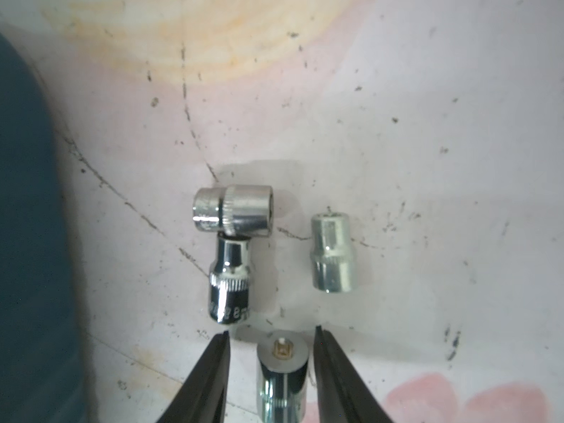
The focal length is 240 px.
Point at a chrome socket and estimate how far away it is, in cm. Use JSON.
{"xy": [282, 378], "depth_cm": 8.4}
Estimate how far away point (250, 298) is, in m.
0.09
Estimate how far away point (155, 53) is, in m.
0.08
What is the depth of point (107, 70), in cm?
8.7
